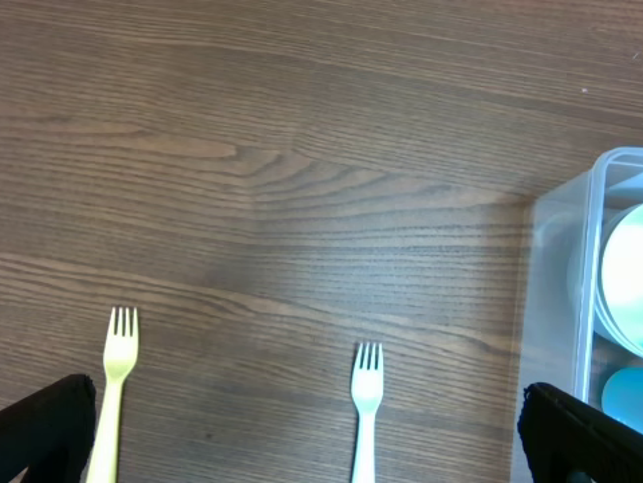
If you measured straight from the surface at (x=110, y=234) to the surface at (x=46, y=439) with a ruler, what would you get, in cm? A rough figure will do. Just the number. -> 31
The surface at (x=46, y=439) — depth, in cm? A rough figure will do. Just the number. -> 8
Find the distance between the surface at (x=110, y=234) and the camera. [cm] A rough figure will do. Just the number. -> 35
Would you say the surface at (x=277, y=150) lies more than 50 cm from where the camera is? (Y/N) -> N
